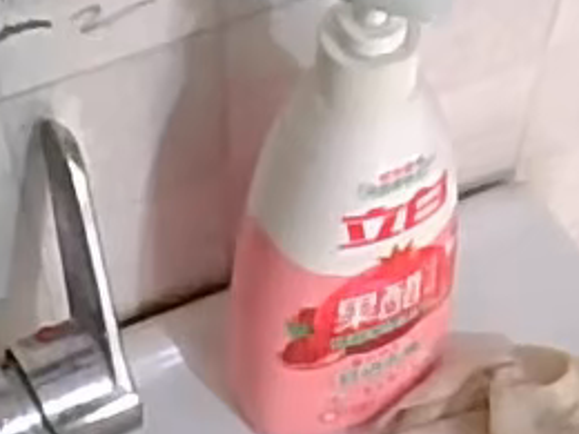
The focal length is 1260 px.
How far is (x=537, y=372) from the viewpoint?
474 mm

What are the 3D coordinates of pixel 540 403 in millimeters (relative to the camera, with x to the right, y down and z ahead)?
(94, 70, 466)

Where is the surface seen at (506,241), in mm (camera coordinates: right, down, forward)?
(98, 11, 567)

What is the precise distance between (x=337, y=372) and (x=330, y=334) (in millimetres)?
31

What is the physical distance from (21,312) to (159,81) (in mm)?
110

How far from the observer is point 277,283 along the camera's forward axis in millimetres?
419

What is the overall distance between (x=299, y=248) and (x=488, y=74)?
0.155 meters

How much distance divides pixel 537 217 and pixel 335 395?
152 mm

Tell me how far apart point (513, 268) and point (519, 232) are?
0.016 meters

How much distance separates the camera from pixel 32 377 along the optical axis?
0.415 m

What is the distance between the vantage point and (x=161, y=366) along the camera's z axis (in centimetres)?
50.6

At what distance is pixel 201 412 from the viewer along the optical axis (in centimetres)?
49.9

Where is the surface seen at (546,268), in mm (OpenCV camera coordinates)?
(115, 23, 560)

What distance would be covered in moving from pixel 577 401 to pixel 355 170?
15.4 cm

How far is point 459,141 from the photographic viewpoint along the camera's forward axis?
544 mm

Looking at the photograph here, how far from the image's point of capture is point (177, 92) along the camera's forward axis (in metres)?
0.436

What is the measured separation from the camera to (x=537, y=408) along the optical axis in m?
0.465

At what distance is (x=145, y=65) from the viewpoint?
0.422 m
